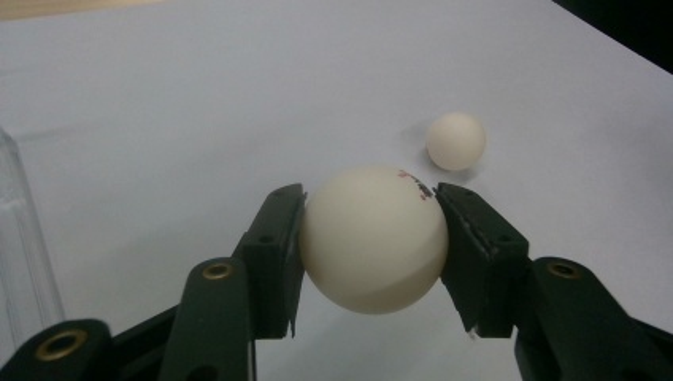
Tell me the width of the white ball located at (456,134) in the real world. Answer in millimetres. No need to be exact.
about 36 millimetres
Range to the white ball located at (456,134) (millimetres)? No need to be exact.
about 218 millimetres
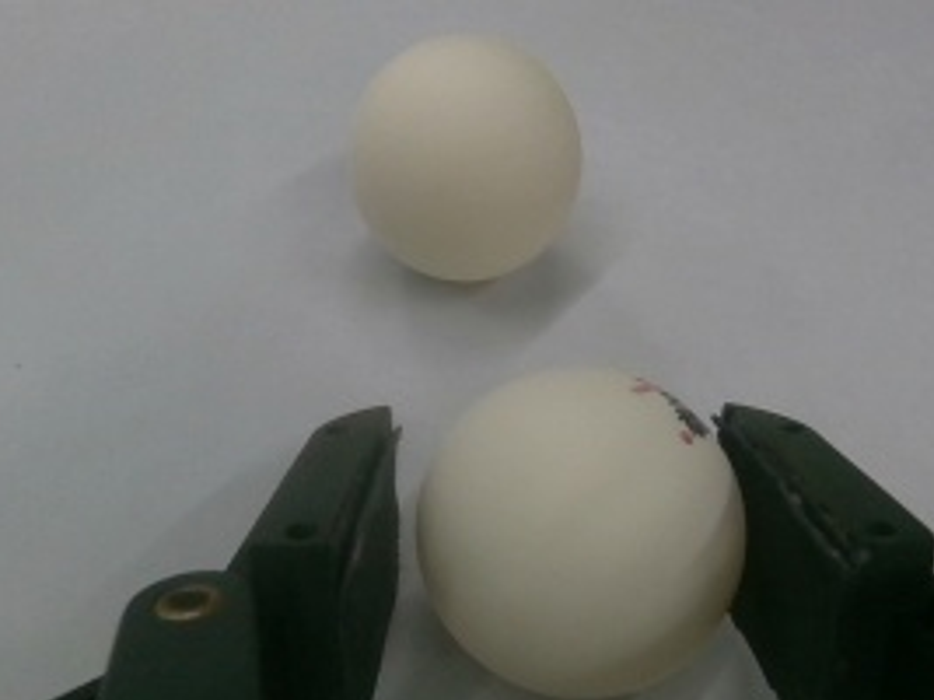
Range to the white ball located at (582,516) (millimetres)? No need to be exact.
about 68 millimetres
